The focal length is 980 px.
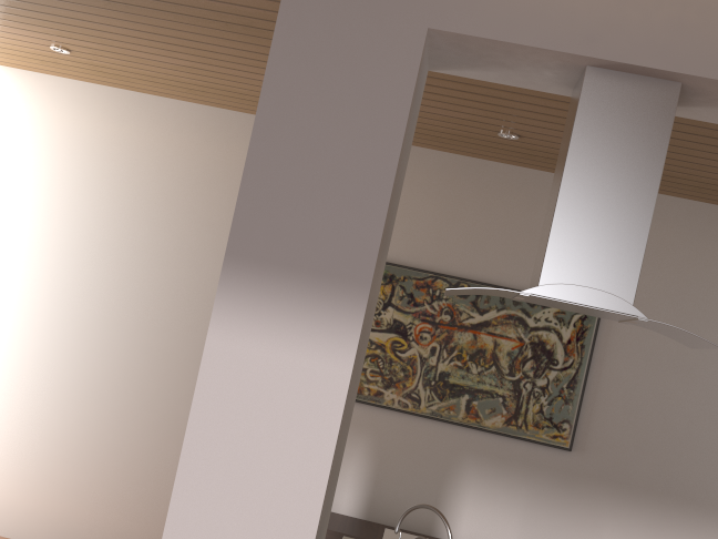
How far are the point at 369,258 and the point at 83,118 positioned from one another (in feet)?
12.0

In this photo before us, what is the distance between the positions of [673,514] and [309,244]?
140 inches

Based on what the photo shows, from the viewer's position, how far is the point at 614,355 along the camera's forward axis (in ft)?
17.7

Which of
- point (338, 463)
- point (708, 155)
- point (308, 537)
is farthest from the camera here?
point (708, 155)

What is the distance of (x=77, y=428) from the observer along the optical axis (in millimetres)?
5588

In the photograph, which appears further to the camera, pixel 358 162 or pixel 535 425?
pixel 535 425

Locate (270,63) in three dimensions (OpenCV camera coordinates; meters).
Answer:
(-0.24, -0.55, 2.65)

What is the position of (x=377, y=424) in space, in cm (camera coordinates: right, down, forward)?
(10, 86, 547)

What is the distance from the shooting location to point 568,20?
2.60 metres

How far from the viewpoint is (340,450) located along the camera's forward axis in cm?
278

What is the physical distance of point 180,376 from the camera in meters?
5.57

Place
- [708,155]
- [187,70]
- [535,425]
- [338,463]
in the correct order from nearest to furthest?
[338,463] → [708,155] → [187,70] → [535,425]

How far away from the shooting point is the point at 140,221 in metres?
5.66

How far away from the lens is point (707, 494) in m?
5.31

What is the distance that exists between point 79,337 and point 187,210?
3.20 feet

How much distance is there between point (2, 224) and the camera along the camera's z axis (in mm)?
5715

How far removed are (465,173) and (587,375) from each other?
1.29 m

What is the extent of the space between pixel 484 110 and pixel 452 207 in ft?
3.71

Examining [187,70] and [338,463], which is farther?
[187,70]

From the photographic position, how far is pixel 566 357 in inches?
213

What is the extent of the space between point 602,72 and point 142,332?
3610 mm

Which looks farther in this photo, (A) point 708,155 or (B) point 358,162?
(A) point 708,155

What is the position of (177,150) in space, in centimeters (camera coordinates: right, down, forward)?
(-105, -69, 567)
